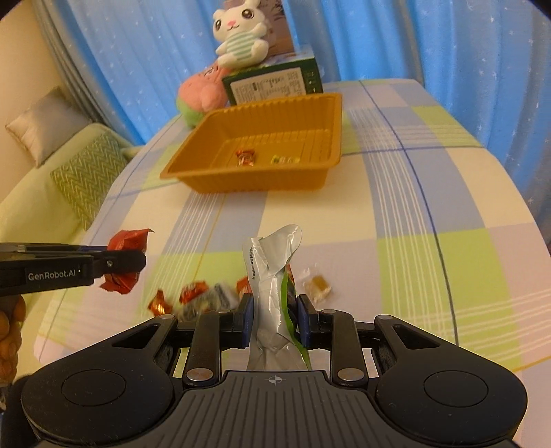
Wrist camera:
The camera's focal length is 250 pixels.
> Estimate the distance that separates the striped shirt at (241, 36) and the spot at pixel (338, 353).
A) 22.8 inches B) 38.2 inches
A
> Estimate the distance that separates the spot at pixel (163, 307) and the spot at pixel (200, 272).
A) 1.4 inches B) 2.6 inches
B
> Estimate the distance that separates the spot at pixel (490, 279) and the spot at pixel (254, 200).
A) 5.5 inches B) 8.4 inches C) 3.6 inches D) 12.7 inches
D
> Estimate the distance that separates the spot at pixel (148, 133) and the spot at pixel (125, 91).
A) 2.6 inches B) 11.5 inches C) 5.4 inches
B
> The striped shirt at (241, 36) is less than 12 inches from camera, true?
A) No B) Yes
A
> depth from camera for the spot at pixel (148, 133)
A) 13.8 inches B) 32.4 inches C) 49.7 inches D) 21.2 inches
C
